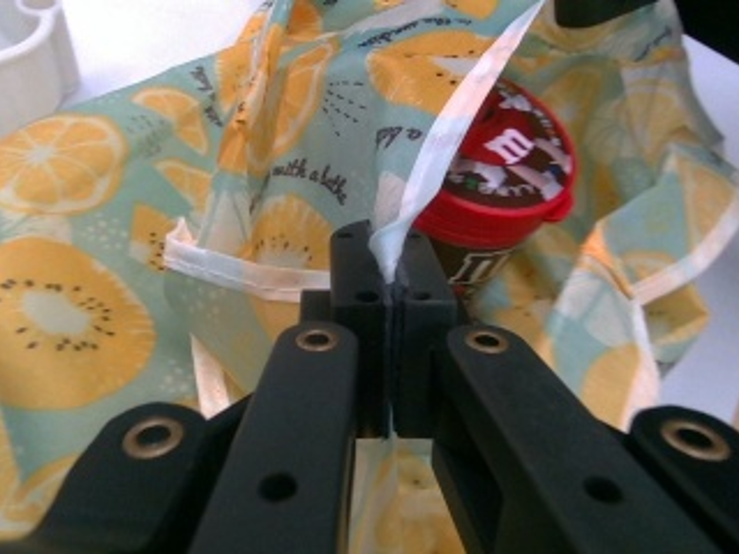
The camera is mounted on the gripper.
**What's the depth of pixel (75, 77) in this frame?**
roughly 217 mm

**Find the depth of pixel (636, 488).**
roughly 52 mm

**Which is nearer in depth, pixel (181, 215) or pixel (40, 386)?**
pixel (40, 386)

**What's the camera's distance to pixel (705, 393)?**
roughly 221 mm

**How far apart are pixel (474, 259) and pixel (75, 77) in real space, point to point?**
roughly 196 mm

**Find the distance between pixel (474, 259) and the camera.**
roughly 151 mm

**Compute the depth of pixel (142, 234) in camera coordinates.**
roughly 152 mm

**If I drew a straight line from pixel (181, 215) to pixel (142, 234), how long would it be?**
roughly 18 mm

